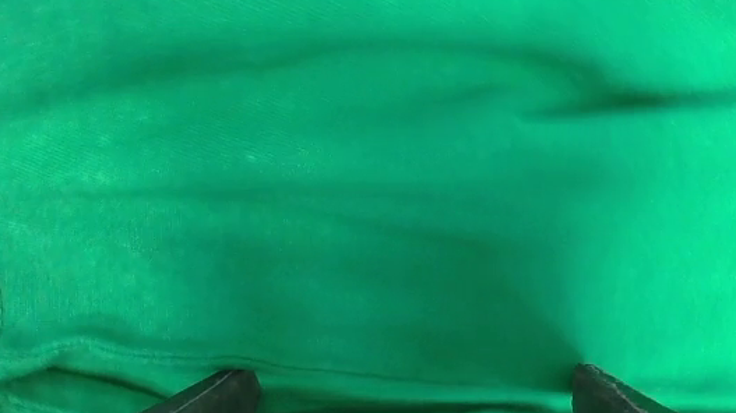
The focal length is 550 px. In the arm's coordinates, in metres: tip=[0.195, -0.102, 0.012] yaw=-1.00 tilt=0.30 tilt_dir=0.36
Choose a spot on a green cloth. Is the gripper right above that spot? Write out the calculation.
Green cloth: pixel (400, 182)
Going straight down, the gripper lands at: (411, 374)
Offset right in the image ≈ -0.001 m
Offset up in the image ≈ 0.053 m
Image right, in the arm's axes = (cos(yaw), sin(yaw)) = (cos(-1.00), sin(-1.00)) = (0.540, -0.841)
Image up, in the arm's axes = (-sin(yaw), cos(yaw)) = (0.841, 0.540)
Move = offset right × image right + offset up × image up = -0.001 × (0.540, -0.841) + 0.053 × (0.841, 0.540) = (0.044, 0.029) m
New position = tip + move = (0.195, -0.102) + (0.044, 0.029) = (0.239, -0.073) m
Distance to move = √(0.044² + 0.029²) = 0.053 m
Lined up (within 0.02 m)? 0.053 ≥ 0.02, so no
